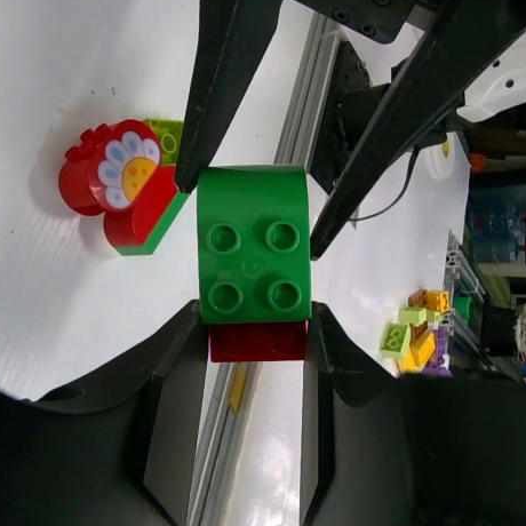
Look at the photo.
Is the green brick at pixel (252, 208) narrow enough to go between the gripper's fingers at their full opening of 5.3cm?
Answer: Yes
If the green brick at pixel (252, 208) is your reference, is the red lego at pixel (275, 341) up or down in this image?
Answer: Down
